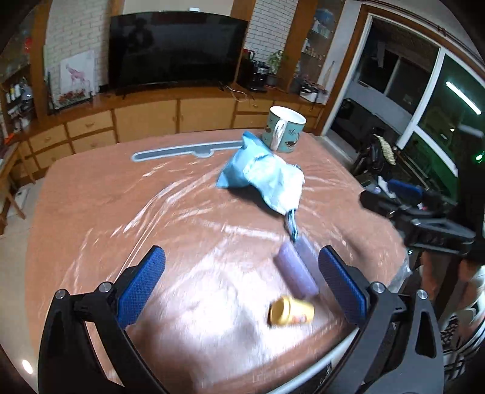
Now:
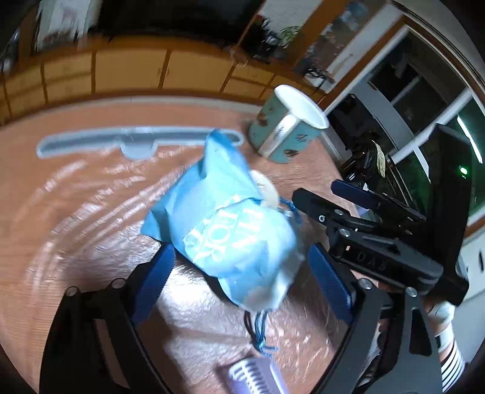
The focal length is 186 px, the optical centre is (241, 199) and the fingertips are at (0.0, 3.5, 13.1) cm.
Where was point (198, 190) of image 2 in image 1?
[244, 153]
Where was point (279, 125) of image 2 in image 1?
[275, 126]
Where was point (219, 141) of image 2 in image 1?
[248, 137]
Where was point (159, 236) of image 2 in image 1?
[227, 184]
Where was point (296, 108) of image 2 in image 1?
[284, 115]
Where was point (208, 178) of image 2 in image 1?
[247, 148]
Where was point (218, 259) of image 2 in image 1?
[260, 178]
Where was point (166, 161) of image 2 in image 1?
[221, 156]
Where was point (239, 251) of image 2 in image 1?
[268, 173]
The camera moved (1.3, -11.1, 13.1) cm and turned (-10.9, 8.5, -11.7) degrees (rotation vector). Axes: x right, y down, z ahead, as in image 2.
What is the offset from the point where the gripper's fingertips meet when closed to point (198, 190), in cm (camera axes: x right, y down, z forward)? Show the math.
In image 1: (244, 153)
Lens distortion: small
With the camera's turn undone = (244, 153) rotated by (10.9, -8.5, 11.7) degrees = (229, 112)
Shift in y = 112 - 190 = -78 px
Pixels from centre = 112 - 199 = -87 px
Depth = (focal length × move down - pixels from centre × move ahead) / shift = (186 × (-11.1) - (-87) × 13.1) / (-78) = (-2064.6 - (-1139.7)) / (-78) = -924.9 / (-78) = 11.9 cm
Right of the camera = (x - centre x) × depth / focal length = (198 - 241) × 11.9 / 186 = -2.8 cm
Down from the camera = (y - centre y) × depth / focal length = (190 - 199) × 11.9 / 186 = -0.6 cm
From the fingertips = (right, down, depth) - fingertips = (-2.8, -0.6, 11.9) - (0.0, 3.5, 13.1) = (-2.8, -4.1, -1.2) cm
If I closed now, would that point be between the fingertips? no
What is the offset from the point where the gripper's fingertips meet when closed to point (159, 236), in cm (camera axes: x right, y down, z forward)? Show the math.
In image 1: (227, 184)
Lens distortion: small
With the camera's turn undone = (227, 184) rotated by (10.9, -8.5, 11.7) degrees = (205, 141)
Shift in y = 141 - 236 = -95 px
Pixels from centre = 141 - 199 = -58 px
Depth = (focal length × move down - pixels from centre × move ahead) / shift = (186 × (-11.1) - (-58) × 13.1) / (-95) = (-2064.6 - (-759.8)) / (-95) = -1304.8 / (-95) = 13.7 cm
Right of the camera ≈ -6.6 cm
Down from the camera ≈ 3.0 cm
From the fingertips = (right, down, depth) - fingertips = (-6.6, 3.0, 13.7) - (0.0, 3.5, 13.1) = (-6.6, -0.5, 0.6) cm
If I closed now, would that point be between the fingertips? no
